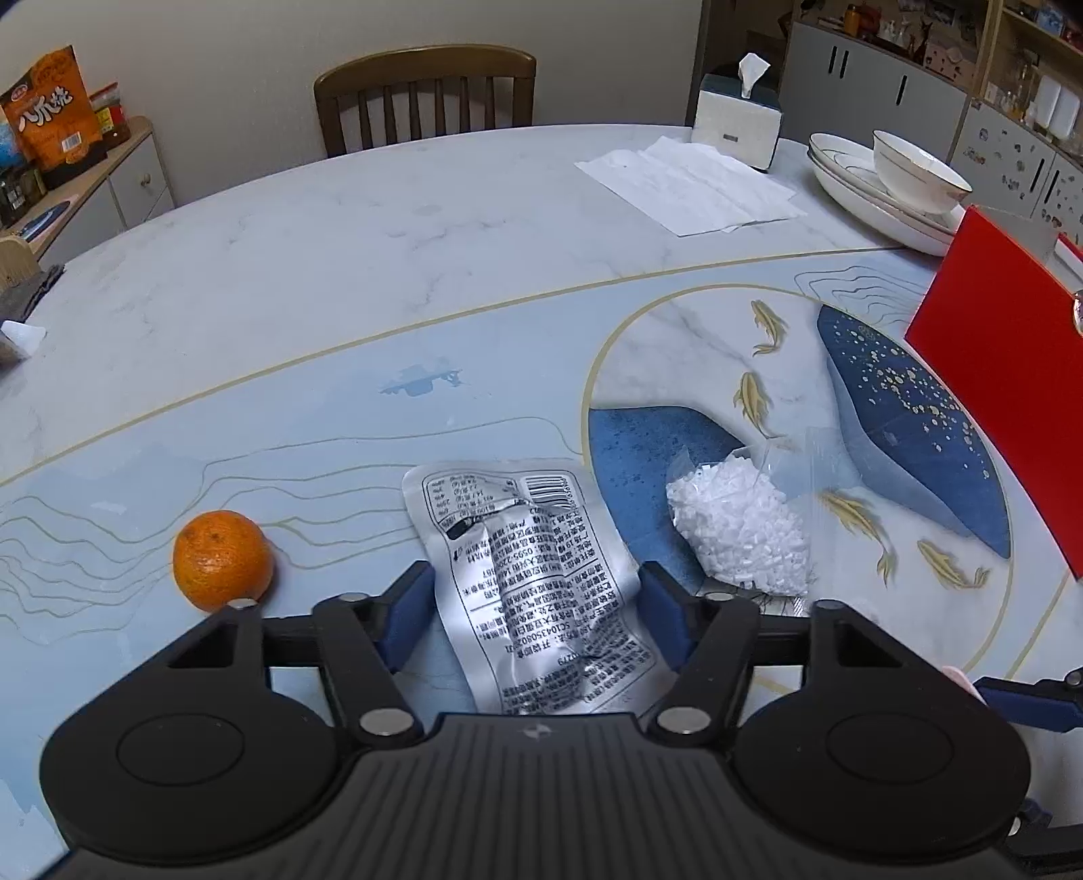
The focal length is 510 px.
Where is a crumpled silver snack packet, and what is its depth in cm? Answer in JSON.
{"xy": [534, 583], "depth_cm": 14.6}
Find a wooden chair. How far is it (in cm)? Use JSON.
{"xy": [426, 66], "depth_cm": 79.3}
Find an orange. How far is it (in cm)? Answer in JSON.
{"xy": [223, 560], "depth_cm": 14.0}
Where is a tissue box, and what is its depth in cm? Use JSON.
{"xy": [737, 116], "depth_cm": 39.1}
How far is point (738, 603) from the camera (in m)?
0.099
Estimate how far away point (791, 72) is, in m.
1.726
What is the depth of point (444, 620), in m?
0.145
